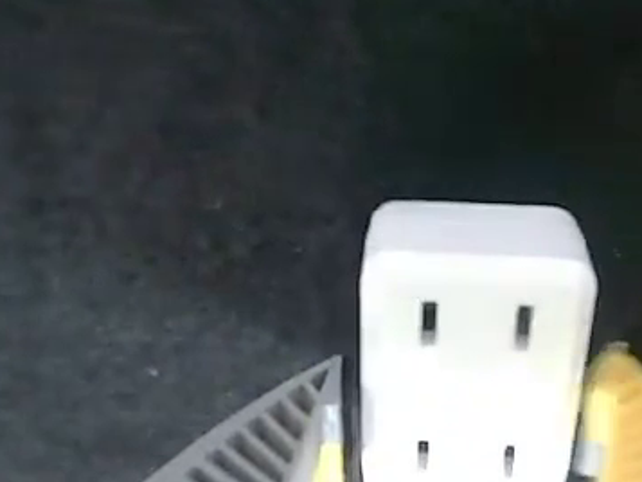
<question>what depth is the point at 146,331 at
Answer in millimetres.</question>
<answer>Approximately 134 millimetres</answer>
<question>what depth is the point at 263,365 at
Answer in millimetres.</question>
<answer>Approximately 134 millimetres</answer>
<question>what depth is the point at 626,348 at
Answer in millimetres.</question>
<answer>Approximately 125 millimetres</answer>
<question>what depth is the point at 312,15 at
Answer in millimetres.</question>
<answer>Approximately 111 millimetres</answer>
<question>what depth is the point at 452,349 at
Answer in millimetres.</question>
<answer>Approximately 104 millimetres</answer>
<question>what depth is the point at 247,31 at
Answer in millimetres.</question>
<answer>Approximately 113 millimetres</answer>
